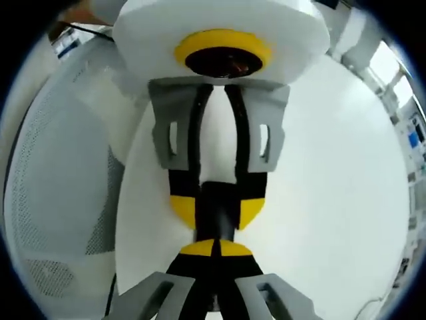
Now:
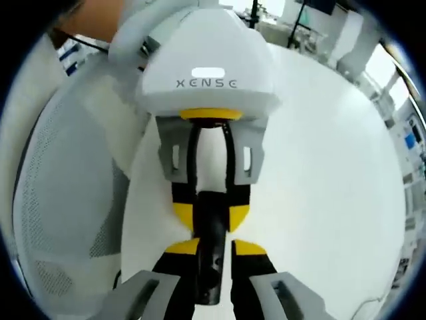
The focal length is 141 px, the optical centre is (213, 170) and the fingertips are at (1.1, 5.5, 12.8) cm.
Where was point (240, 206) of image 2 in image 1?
[254, 199]
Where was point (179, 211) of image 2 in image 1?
[178, 206]
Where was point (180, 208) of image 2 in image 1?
[180, 203]
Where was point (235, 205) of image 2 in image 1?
[248, 198]
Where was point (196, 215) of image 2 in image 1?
[198, 211]
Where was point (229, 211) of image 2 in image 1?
[241, 205]
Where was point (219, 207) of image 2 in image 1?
[227, 200]
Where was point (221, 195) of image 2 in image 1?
[230, 185]
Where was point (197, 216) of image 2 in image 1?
[200, 211]
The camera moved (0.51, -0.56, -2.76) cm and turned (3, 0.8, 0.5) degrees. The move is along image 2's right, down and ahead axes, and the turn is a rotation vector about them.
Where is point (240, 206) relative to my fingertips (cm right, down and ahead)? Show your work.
Same point in image 1: (254, 199)
Lens distortion: small
With the camera's turn undone = (254, 199) rotated by (-3, -0.8, -0.5) degrees = (253, 206)
Shift in x = 253 - 240 = 13 px
Pixels from centre = 253 - 213 = 40 px
Depth = (focal length * move right - pixels from centre * move ahead) / shift = (141 * 0.51 - 40 * (-2.76)) / 13 = (71.91 - (-110.4)) / 13 = 182.31 / 13 = 14.0 cm
Right of the camera = (x - centre x) * depth / focal length = (240 - 213) * 14.0 / 141 = 2.7 cm
Down from the camera = (y - centre y) * depth / focal length = (206 - 170) * 14.0 / 141 = 3.6 cm
Offset = (right, down, depth) - fingertips = (2.7, 3.6, 14.0) - (1.1, 5.5, 12.8) = (1.6, -1.9, 1.2) cm
Between the fingers? no
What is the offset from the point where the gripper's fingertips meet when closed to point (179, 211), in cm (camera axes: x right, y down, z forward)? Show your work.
Same point in image 1: (178, 206)
Lens distortion: small
With the camera's turn undone = (178, 206) rotated by (-3, -0.8, -0.5) degrees = (176, 214)
Shift in x = 176 - 179 = -3 px, too small to triangulate
Depth ~ 13.8 cm
Right of the camera ~ -3.6 cm
Down from the camera ~ 4.1 cm
Offset = (right, down, depth) - fingertips = (-3.6, 4.1, 13.8) - (1.1, 5.5, 12.8) = (-4.7, -1.4, 1.0) cm
Between the fingers? maybe
